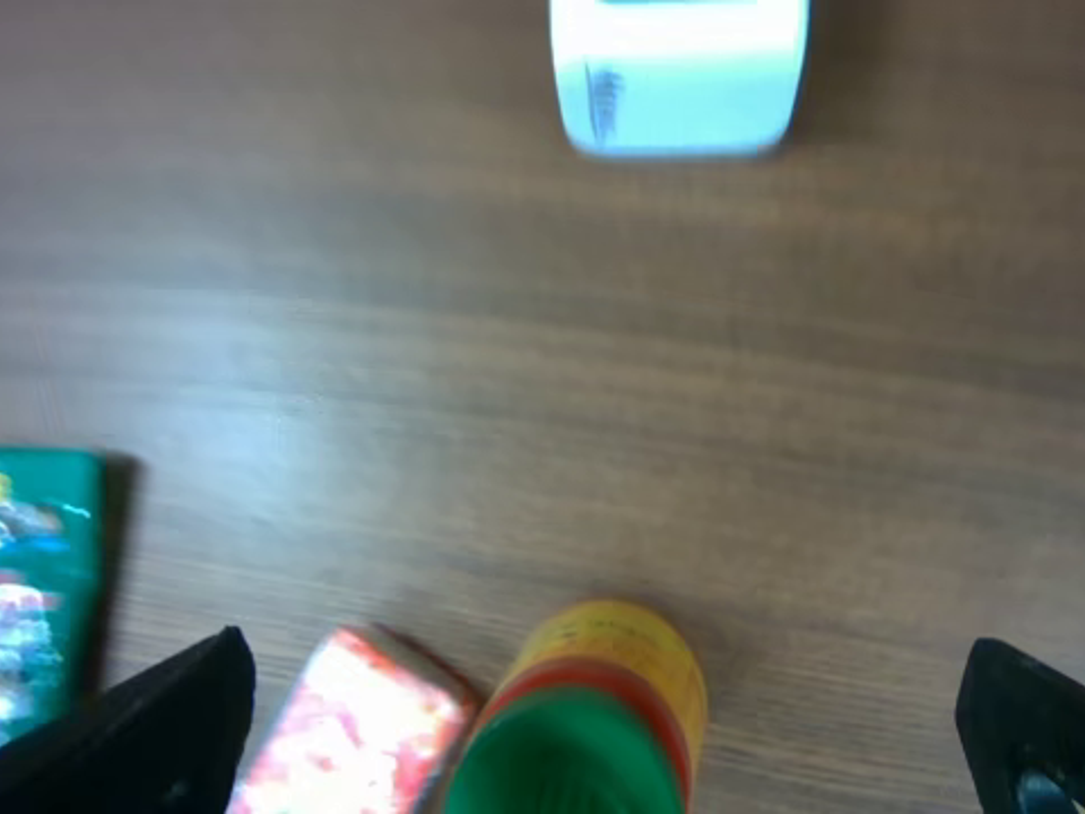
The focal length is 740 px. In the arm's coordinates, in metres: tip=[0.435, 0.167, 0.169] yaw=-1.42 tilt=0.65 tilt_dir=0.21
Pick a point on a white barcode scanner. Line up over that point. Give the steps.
White barcode scanner: at (681, 68)
Spot straight below the gripper: (628, 609)
Gap right in the picture ≈ 0.020 m
Gap up in the picture ≈ 0.187 m
Picture right, in the arm's axes = (cos(yaw), sin(yaw)) = (cos(-1.42), sin(-1.42)) = (0.150, -0.989)
Picture up, in the arm's axes = (-sin(yaw), cos(yaw)) = (0.989, 0.150)
Move = gap right · picture right + gap up · picture up = 0.020 · (0.150, -0.989) + 0.187 · (0.989, 0.150) = (0.188, 0.008) m
New position = tip + move = (0.435, 0.167) + (0.188, 0.008) = (0.623, 0.175) m
Distance to move = √(0.188² + 0.008²) = 0.188 m
Lined up before moving (within 0.02 m)? 0.188 ≥ 0.02, so no
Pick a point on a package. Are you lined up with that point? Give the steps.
Package: at (378, 711)
Spot straight below the gripper: (628, 609)
Gap right in the picture ≈ -0.085 m
Gap up in the picture ≈ -0.034 m
Picture right, in the arm's axes = (cos(yaw), sin(yaw)) = (cos(-1.42), sin(-1.42)) = (0.150, -0.989)
Picture up, in the arm's axes = (-sin(yaw), cos(yaw)) = (0.989, 0.150)
Move = gap right · picture right + gap up · picture up = -0.085 · (0.150, -0.989) + (-0.034) · (0.989, 0.150) = (-0.046, 0.079) m
New position = tip + move = (0.435, 0.167) + (-0.046, 0.079) = (0.389, 0.246) m
Distance to move = √((-0.046)² + 0.079²) = 0.091 m
Lined up (within 0.02 m)? 0.091 ≥ 0.02, so no
